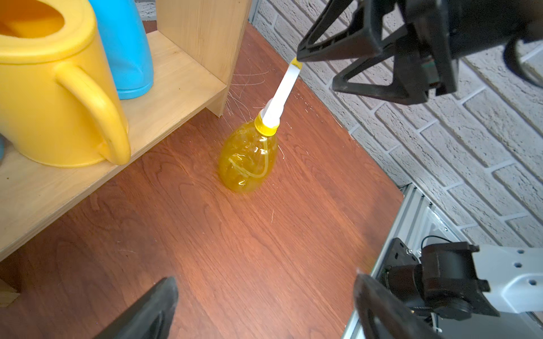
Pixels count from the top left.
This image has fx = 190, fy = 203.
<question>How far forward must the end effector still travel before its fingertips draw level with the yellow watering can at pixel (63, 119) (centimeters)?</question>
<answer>8.8 centimeters</answer>
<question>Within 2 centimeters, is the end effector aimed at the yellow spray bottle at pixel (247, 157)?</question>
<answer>no</answer>
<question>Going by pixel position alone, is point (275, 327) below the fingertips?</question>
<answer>yes</answer>
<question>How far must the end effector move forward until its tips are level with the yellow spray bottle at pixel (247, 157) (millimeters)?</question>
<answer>202 millimeters</answer>
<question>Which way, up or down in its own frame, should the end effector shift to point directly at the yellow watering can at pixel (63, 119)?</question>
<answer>up</answer>
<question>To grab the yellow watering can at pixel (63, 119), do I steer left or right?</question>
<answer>left</answer>
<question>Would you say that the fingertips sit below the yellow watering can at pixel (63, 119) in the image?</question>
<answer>yes</answer>
